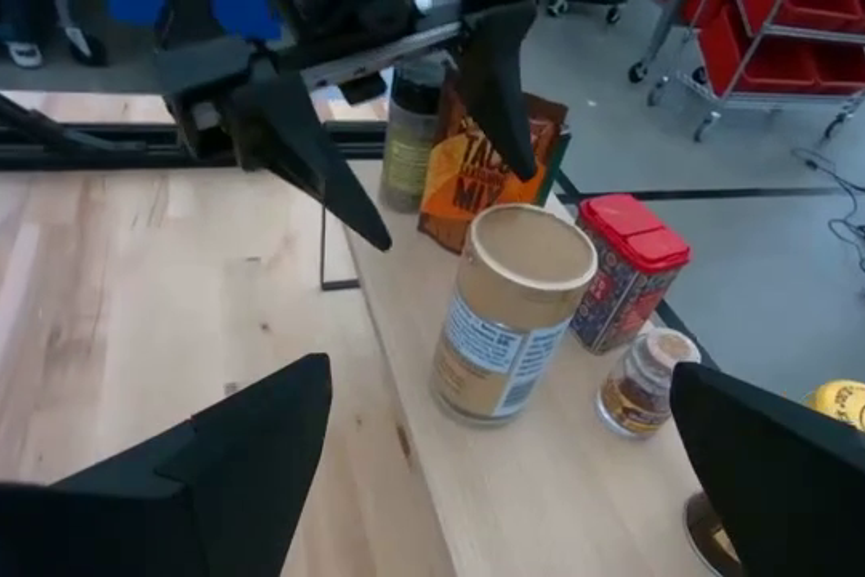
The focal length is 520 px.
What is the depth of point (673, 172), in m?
2.544
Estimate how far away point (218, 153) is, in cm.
23.1
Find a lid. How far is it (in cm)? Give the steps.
Pixel: (647, 242)
Endpoints: (597, 197), (674, 267)
Size in pixels = sqrt((674 - 597)^2 + (267 - 197)^2) = 104 px
Actual size ≈ 6.5 cm
Depth = focal length * actual size / size in pixels = 520 * 6.5 / 104 = 32.5 cm
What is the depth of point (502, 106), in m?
0.244
